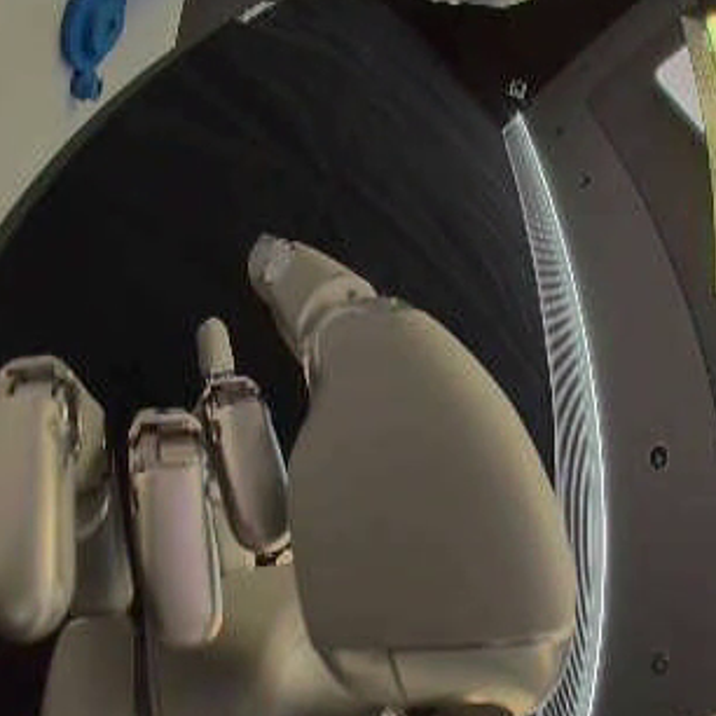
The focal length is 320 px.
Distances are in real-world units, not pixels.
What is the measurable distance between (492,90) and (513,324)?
2.052 m

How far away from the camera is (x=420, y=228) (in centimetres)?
110.4

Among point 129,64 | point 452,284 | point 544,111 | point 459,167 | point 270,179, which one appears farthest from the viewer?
point 544,111

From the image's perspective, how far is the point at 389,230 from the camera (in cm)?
98.5

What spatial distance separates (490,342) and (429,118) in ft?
3.239

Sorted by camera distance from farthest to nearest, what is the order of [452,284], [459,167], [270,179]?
[459,167], [452,284], [270,179]

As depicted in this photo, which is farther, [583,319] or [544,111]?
[544,111]

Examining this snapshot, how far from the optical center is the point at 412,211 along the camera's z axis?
1.105m

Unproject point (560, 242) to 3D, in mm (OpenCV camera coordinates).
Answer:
(1260, -572, 1716)

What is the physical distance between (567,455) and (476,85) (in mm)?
2429

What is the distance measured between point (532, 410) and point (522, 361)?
0.180 m

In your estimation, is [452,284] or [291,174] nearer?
[291,174]

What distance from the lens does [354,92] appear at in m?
1.114

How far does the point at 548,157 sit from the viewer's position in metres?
1.987

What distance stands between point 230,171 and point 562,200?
6.789ft

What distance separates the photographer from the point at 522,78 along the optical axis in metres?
2.208

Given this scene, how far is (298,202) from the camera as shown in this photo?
2.571 feet

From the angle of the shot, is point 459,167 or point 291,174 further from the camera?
point 459,167

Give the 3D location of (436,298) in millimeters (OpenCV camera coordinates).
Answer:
(267, -161, 1056)

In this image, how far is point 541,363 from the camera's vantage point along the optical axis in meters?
1.519

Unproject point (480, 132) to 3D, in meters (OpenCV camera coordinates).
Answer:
(0.896, -1.258, 1.954)

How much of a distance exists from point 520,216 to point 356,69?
4.359 ft

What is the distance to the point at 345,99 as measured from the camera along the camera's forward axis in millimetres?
1058
